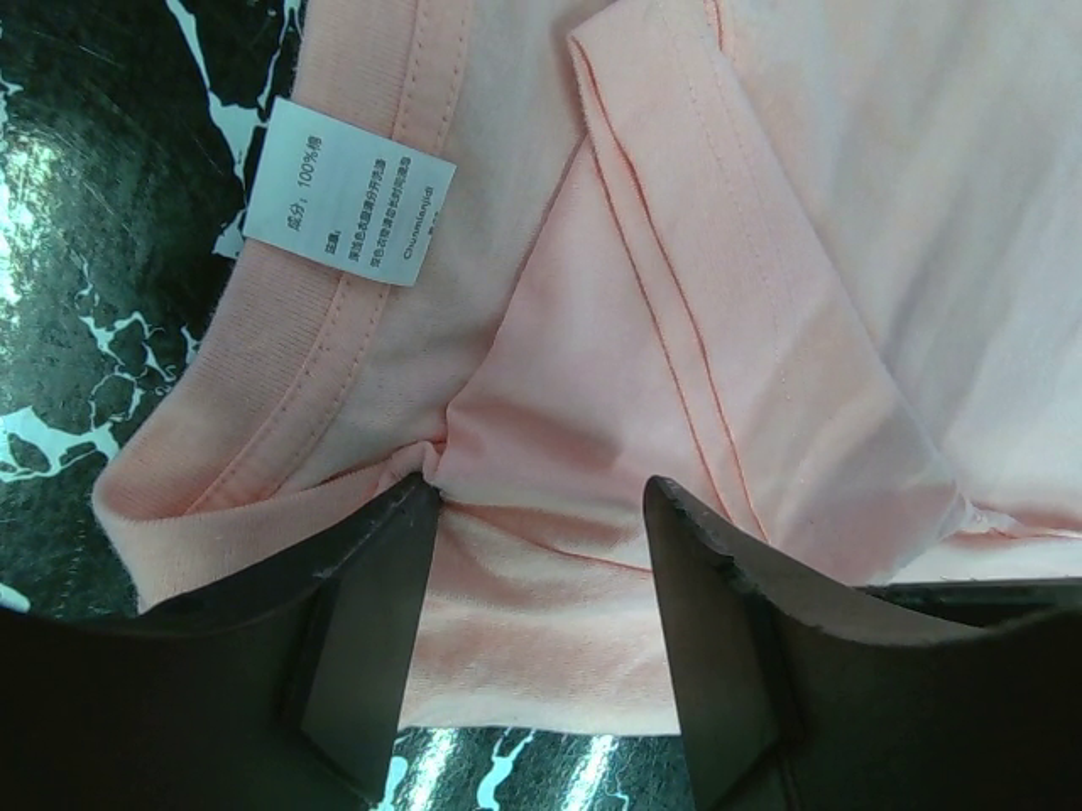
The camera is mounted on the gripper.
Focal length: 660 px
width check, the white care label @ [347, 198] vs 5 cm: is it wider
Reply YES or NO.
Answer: NO
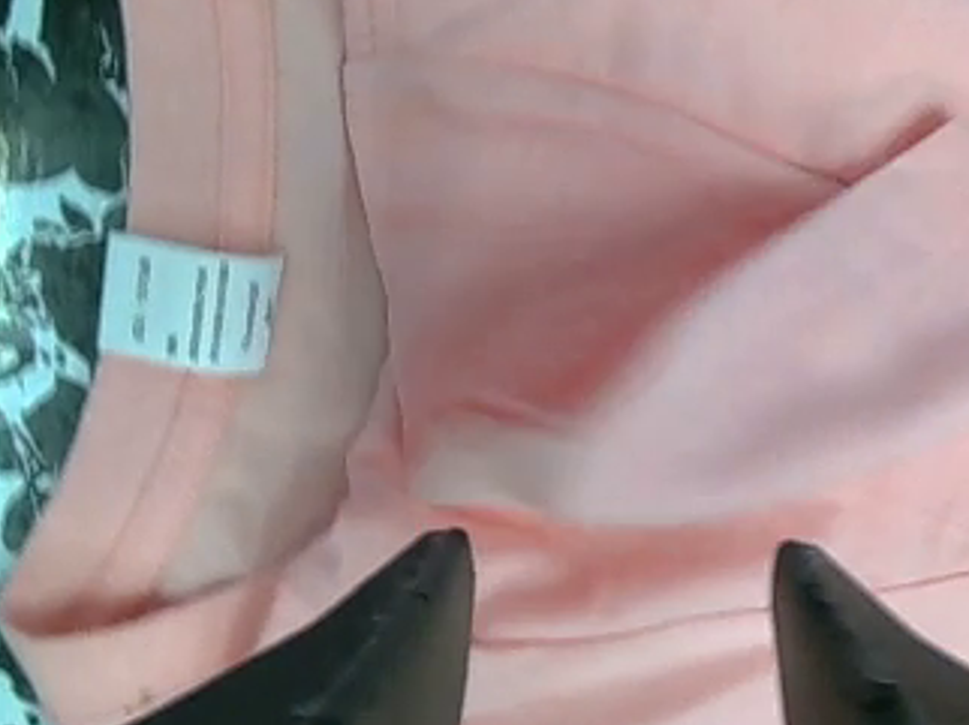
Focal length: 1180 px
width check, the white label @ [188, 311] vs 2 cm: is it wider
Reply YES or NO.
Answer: YES
